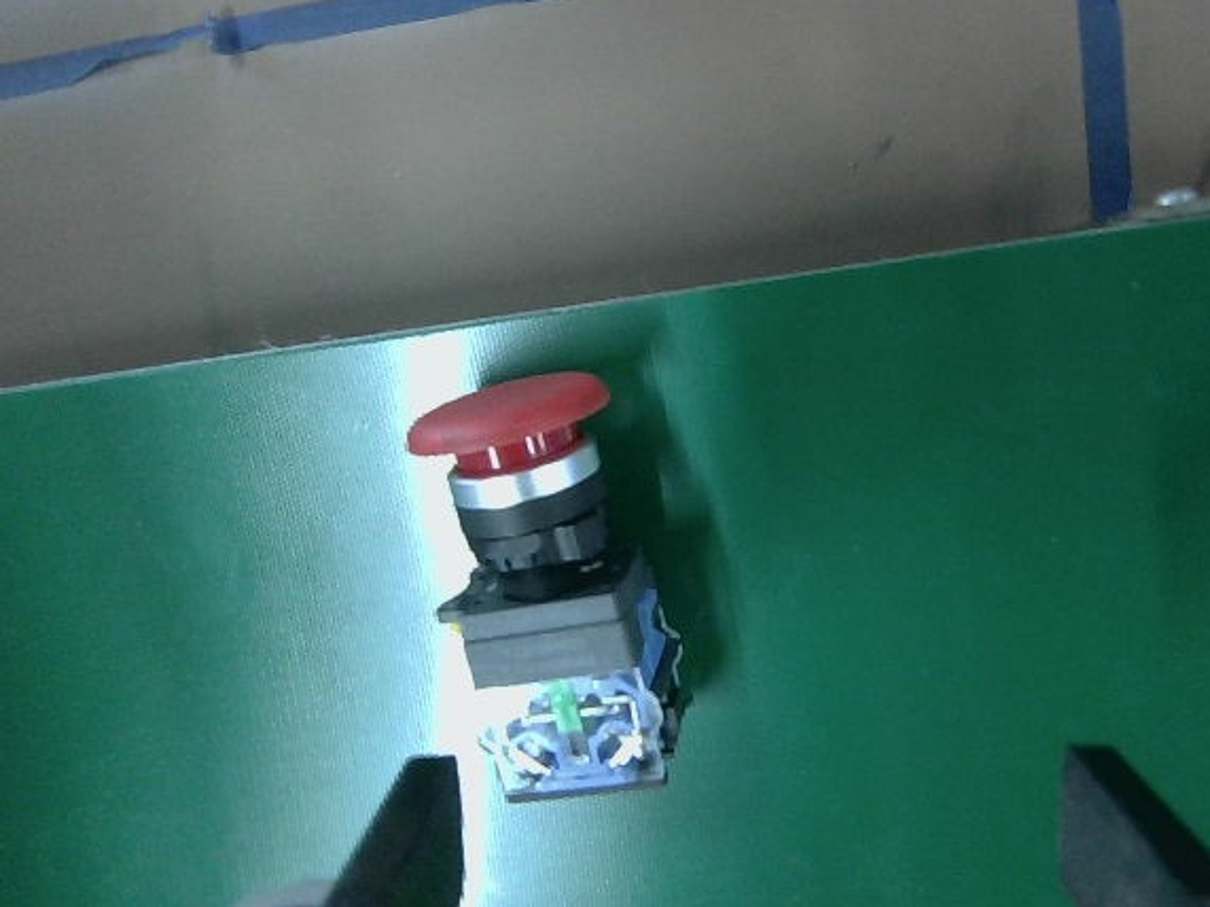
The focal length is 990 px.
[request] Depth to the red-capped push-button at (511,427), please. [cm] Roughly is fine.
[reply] The depth is 18 cm.
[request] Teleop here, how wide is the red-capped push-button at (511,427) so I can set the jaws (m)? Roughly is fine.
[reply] Something like 0.02 m.
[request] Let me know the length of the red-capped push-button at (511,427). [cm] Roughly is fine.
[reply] close to 4 cm
